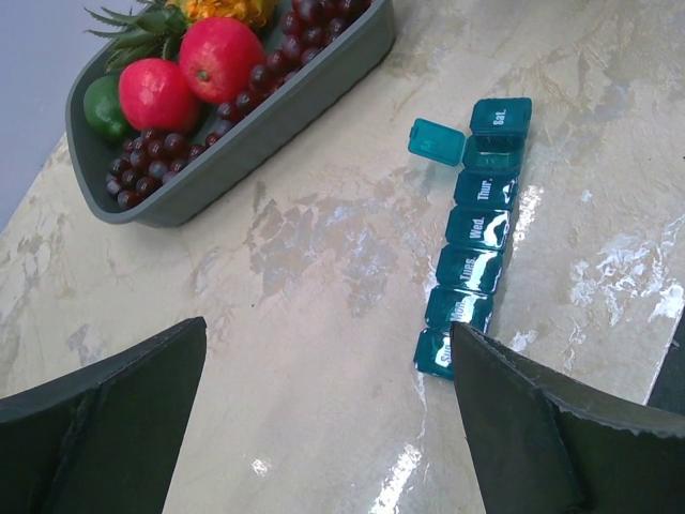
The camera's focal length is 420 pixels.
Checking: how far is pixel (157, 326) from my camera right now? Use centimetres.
About 38.8 centimetres

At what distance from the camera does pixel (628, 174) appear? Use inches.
About 10.7 inches

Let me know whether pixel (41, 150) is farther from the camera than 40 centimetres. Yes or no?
Yes

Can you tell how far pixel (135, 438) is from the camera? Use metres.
About 0.097 metres

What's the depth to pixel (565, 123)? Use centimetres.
About 29.8 centimetres

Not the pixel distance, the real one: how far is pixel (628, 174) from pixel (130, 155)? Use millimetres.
About 434 millimetres

